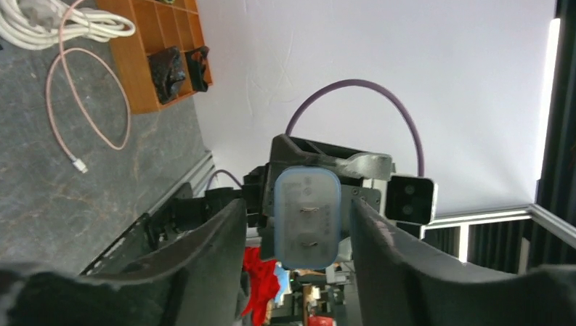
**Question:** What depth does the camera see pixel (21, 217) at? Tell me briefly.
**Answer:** Estimated at 31.2 cm.

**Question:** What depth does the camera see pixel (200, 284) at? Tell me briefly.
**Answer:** Estimated at 7.3 cm.

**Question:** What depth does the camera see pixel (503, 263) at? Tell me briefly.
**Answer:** Estimated at 274.5 cm.

